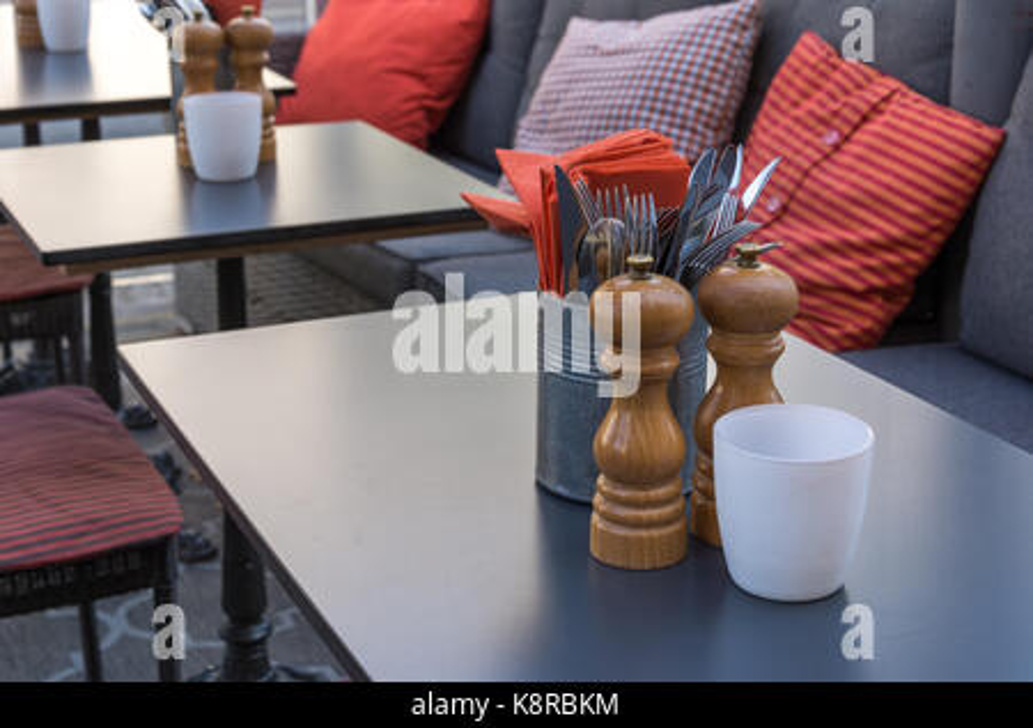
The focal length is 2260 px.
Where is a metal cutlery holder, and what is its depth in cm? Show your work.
Pixel: (584, 400)
Endpoints: (536, 460), (696, 311)
Span in the image = sqrt((696 - 536)^2 + (460 - 311)^2) = 219 px
Physical span ≈ 13.4 cm
Depth = focal length * physical span / span in the image = 2260 * 13.4 / 219 = 138.3 cm
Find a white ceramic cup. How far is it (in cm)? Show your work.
Pixel: (790, 497)
Endpoints: (788, 600), (793, 405)
Span in the image = sqrt((793 - 788)^2 + (600 - 405)^2) = 195 px
Physical span ≈ 10.9 cm
Depth = focal length * physical span / span in the image = 2260 * 10.9 / 195 = 126.3 cm
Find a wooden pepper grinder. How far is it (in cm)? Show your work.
Pixel: (641, 428)
Endpoints: (637, 568), (646, 256)
Span in the image = sqrt((646 - 637)^2 + (568 - 256)^2) = 312 px
Physical span ≈ 18.0 cm
Depth = focal length * physical span / span in the image = 2260 * 18.0 / 312 = 130.4 cm
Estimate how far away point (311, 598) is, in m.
1.269
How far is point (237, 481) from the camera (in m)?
1.419
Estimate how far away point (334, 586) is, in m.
1.279
